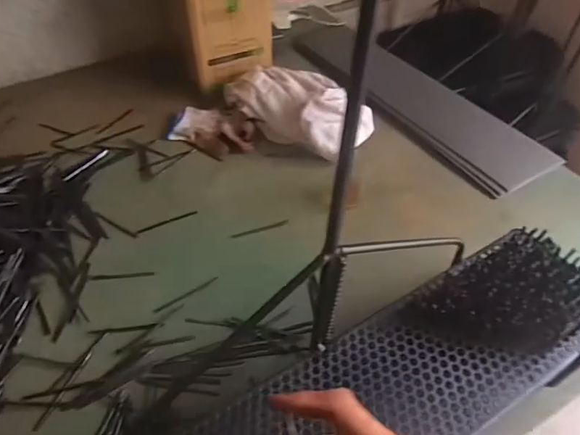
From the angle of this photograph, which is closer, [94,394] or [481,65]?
[94,394]

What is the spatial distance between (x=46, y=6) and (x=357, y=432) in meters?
0.983

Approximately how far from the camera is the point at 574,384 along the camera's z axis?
51.7 cm

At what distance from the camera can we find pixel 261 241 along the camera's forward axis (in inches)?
26.94

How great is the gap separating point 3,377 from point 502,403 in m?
0.550

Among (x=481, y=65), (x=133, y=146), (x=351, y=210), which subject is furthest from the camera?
(x=481, y=65)

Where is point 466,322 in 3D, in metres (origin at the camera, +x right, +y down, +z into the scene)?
(0.170, 0.102, 0.431)

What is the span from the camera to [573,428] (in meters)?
1.048

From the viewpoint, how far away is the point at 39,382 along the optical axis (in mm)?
503

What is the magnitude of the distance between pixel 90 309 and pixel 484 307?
46.9 centimetres

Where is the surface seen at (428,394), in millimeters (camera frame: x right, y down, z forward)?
(131, 169, 421)

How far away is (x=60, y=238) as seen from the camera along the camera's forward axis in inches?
24.70

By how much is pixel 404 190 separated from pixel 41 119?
71.4 centimetres

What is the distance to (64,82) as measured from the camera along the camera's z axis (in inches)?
34.43

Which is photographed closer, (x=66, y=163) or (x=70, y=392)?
(x=70, y=392)

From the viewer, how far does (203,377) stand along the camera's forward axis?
505 mm

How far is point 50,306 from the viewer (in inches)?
22.01

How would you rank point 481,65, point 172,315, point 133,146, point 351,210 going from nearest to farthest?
1. point 172,315
2. point 351,210
3. point 133,146
4. point 481,65

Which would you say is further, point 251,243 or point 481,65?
point 481,65

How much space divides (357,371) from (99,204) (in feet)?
1.560

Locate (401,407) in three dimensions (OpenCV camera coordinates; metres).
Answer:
(0.103, 0.178, 0.411)

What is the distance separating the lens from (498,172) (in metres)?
0.726

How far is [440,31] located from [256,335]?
0.972 m
